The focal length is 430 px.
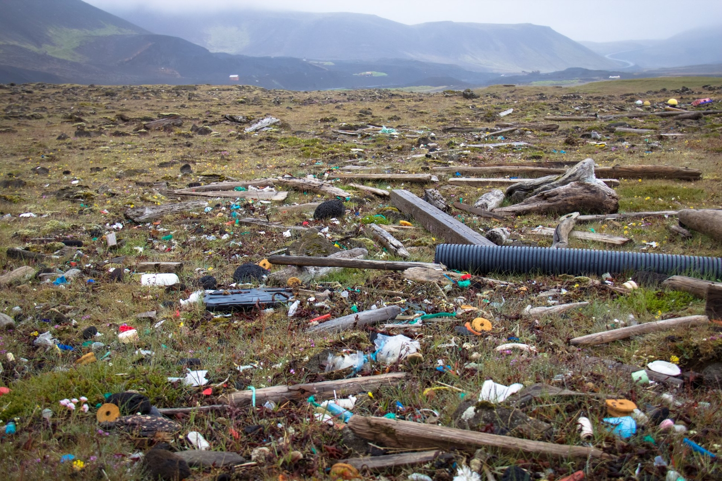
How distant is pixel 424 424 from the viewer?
220 cm

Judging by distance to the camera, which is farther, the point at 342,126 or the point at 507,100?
the point at 507,100

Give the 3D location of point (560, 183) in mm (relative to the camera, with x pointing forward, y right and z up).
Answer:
(7160, 3292, 940)

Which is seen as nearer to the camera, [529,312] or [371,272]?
[529,312]

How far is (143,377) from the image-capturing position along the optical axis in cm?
285

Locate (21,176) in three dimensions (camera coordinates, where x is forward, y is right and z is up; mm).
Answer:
(10523, -8247, 1545)

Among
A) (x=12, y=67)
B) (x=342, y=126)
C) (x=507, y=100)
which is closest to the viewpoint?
(x=342, y=126)

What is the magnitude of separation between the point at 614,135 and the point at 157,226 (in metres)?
14.3

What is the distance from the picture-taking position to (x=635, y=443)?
207cm

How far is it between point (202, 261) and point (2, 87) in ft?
119

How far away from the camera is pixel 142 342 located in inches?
138

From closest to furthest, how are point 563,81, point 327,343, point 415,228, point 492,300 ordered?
point 327,343, point 492,300, point 415,228, point 563,81

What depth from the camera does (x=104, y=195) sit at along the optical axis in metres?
8.72

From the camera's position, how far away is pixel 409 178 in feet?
29.5

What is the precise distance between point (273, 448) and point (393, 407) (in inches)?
28.0

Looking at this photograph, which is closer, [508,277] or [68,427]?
[68,427]

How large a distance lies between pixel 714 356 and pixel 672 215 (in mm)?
4575

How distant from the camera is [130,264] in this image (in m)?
5.40

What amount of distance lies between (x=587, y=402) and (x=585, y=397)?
0.04m

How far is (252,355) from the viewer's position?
10.5ft

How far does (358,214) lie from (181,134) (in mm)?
12251

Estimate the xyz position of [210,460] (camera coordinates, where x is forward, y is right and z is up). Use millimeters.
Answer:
(2178, -756, -1109)

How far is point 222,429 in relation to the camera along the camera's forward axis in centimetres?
246
